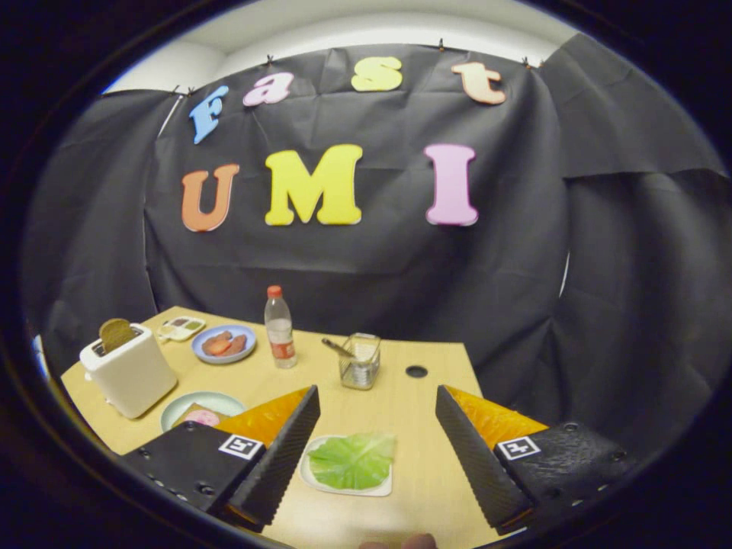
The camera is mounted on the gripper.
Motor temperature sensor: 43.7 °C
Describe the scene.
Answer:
A light wooden table holds a toaster with bread in it, plates of food, a bottle, a clear container and some green lettuce. Two gripper jaws reach in from the bottom. Behind the table, colorful letters hang on a dark curtain.
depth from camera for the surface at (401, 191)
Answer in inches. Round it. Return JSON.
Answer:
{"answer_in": 29}
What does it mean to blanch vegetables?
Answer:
Boil them briefly, then cool them in ice water.
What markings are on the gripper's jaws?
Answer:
Black-and-white square marker tags.
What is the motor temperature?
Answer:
43.7 °C
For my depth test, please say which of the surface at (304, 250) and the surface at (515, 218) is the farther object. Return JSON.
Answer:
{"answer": "surface at (304, 250)"}
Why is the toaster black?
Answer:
It isn't; the toaster is white.
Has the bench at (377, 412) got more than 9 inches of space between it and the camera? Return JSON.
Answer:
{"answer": true}
